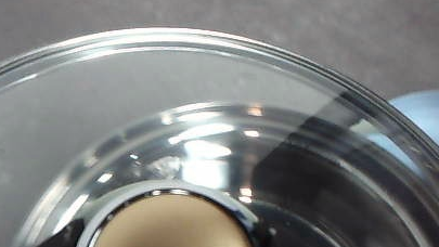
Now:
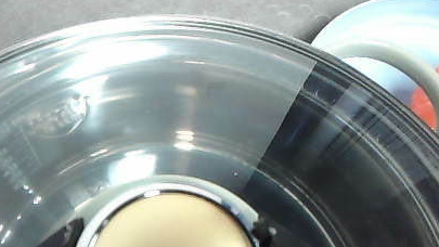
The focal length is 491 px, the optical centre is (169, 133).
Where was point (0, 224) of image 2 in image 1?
hidden
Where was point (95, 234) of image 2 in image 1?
moved
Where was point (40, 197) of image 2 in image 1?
hidden
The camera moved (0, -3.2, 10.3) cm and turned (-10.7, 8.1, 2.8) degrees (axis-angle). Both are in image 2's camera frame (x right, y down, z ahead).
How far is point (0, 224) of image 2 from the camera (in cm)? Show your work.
Same point in image 1: hidden, so can't triangulate
Depth ≈ 20.0 cm
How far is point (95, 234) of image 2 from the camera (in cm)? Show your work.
Same point in image 1: it moved, so can't triangulate
Depth ≈ 11.2 cm
